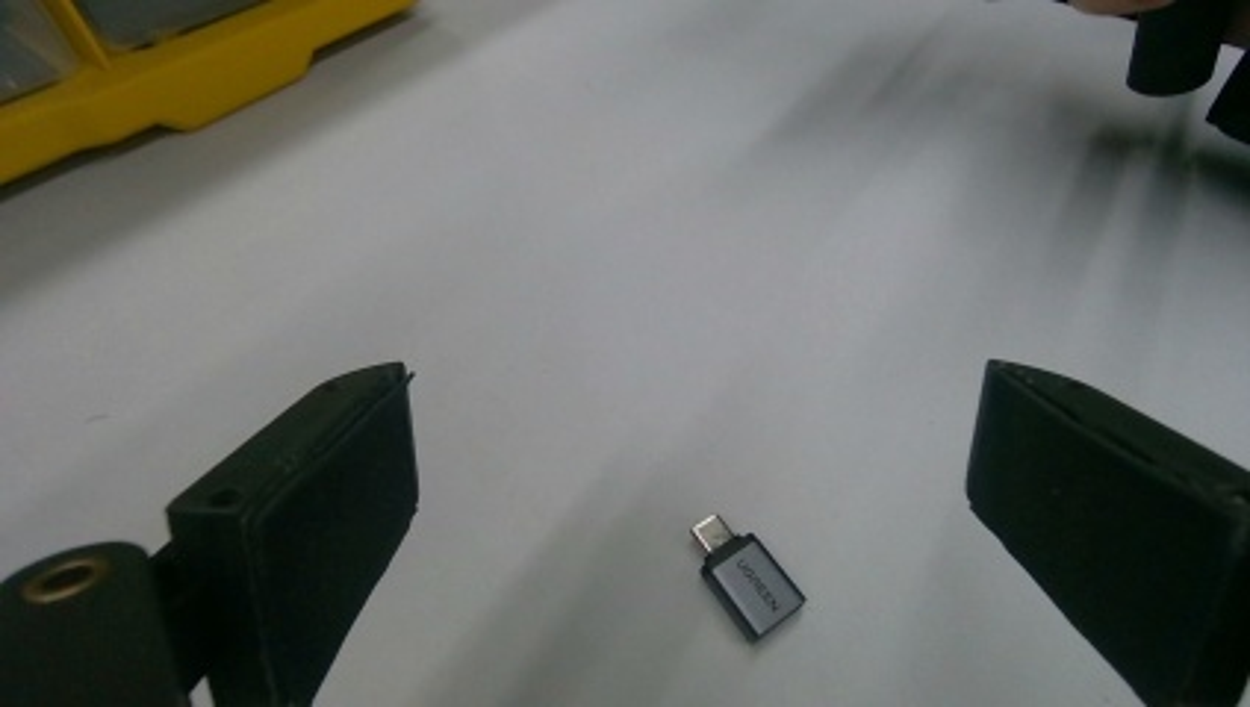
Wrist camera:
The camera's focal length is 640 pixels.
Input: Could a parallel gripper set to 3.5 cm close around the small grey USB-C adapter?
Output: Yes
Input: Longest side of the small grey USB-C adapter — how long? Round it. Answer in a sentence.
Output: Tip to tip, the small grey USB-C adapter measures about 3 cm.
